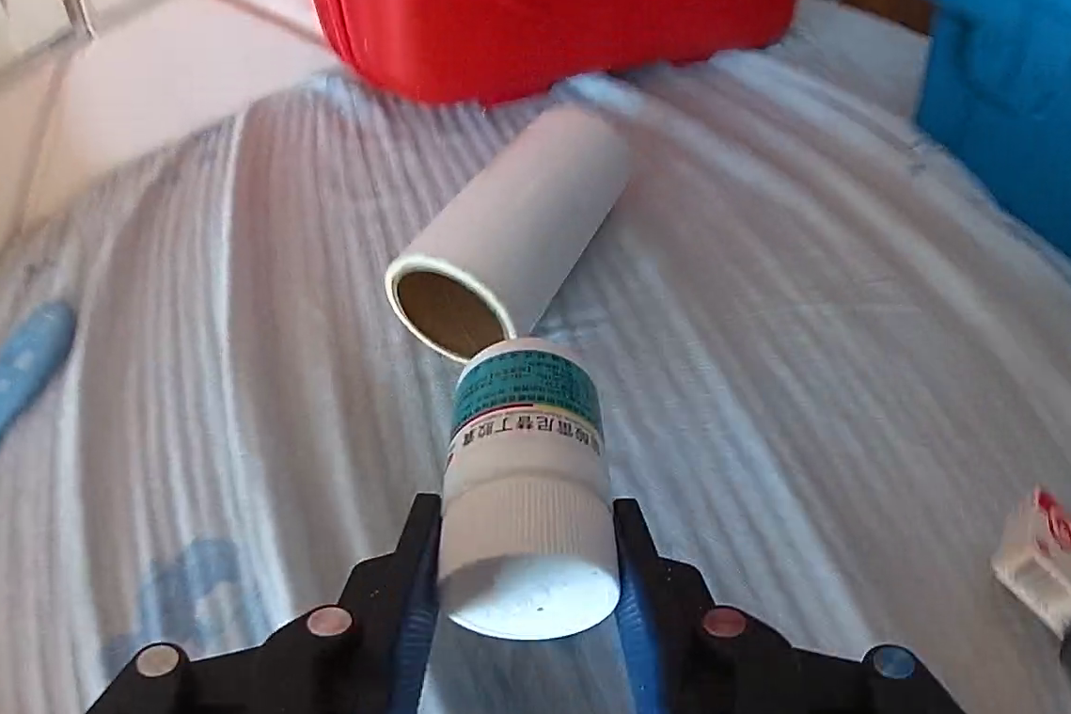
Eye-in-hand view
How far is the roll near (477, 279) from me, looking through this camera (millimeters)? 157 mm.
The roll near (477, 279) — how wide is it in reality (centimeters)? 4.3 cm.
